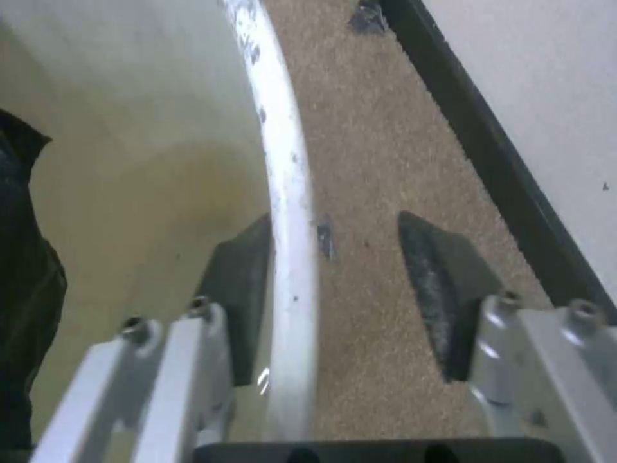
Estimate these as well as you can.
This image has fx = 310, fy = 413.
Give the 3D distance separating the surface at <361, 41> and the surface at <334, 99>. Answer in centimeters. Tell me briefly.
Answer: 7.1 centimetres
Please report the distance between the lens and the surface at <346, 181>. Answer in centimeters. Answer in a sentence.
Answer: I'd estimate 38.0 centimetres.
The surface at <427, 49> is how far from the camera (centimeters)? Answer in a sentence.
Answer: It's roughly 36.8 centimetres from the lens.
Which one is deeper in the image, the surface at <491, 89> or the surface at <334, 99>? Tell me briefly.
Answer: The surface at <334, 99>, I'd say.
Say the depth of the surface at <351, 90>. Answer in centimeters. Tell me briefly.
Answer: Roughly 39.7 centimetres.
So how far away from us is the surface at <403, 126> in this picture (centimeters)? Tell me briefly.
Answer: 38.5 centimetres.
